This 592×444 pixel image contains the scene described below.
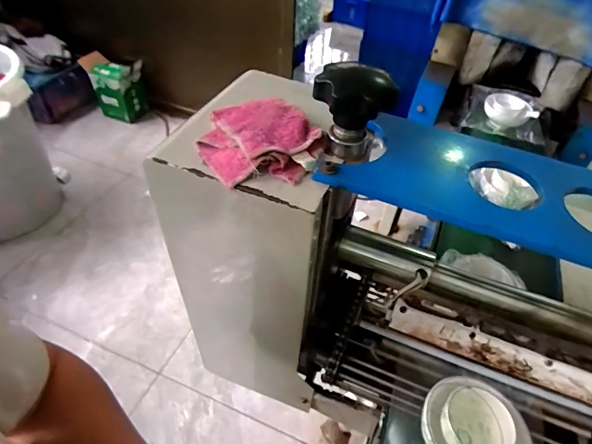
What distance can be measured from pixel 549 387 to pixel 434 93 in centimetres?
84.3

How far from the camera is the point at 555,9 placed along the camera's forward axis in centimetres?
91.4

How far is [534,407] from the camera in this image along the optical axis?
1.518ft

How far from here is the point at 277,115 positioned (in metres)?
0.393

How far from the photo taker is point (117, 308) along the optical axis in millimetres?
1531

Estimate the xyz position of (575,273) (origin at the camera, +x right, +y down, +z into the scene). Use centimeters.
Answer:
(49.3, 9.0, 65.3)

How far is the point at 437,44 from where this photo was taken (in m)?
1.076

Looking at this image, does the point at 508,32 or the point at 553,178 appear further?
the point at 508,32

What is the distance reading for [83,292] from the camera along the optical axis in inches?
60.89

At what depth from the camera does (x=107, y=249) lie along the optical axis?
5.516ft

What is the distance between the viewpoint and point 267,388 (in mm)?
654

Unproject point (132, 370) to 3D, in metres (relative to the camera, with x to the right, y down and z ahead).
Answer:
(-0.561, 0.512, 1.366)

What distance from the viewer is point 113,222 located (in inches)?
70.11

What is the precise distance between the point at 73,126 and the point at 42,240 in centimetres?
107.0

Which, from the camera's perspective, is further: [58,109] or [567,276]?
[58,109]

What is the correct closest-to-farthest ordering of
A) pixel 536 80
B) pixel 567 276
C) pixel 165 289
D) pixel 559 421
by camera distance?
pixel 559 421, pixel 567 276, pixel 536 80, pixel 165 289

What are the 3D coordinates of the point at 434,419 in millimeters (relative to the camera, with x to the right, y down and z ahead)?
(154, 218, 417)

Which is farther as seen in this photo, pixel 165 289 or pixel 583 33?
pixel 165 289

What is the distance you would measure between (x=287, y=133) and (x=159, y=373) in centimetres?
124.7

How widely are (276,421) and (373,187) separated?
44.18 inches

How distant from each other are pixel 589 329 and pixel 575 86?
0.862m

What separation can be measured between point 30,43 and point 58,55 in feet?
0.478

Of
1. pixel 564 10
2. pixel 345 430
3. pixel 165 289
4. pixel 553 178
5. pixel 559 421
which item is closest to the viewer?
pixel 553 178
